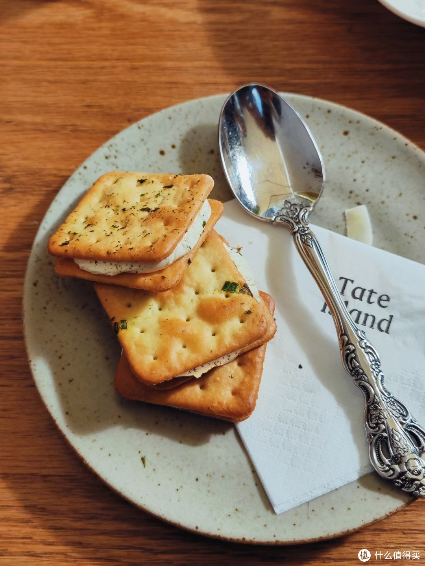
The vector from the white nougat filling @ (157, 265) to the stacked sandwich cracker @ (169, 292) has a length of 1.2 centimetres.
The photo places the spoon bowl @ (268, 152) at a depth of 25.3 centimetres.
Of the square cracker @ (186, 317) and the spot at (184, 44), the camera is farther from the spot at (184, 44).
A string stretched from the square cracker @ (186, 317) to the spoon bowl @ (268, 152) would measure 7.5 centimetres.
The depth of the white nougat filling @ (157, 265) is 21.5 centimetres.
